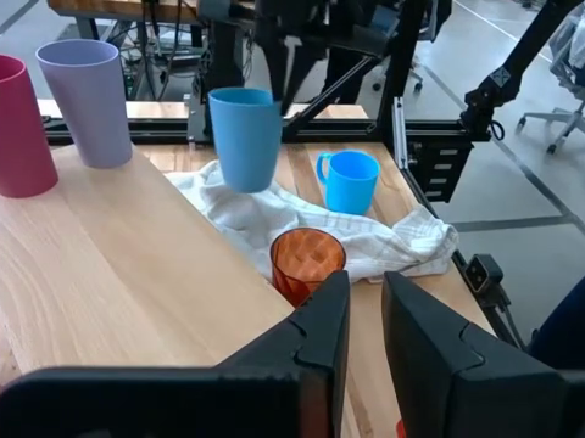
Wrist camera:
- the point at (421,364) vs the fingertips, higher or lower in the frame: lower
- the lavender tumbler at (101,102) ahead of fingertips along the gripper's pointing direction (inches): 13.8
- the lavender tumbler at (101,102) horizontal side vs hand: left
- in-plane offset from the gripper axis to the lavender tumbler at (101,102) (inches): 10.6 left, then 1.3 up
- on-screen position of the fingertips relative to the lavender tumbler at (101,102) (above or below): below
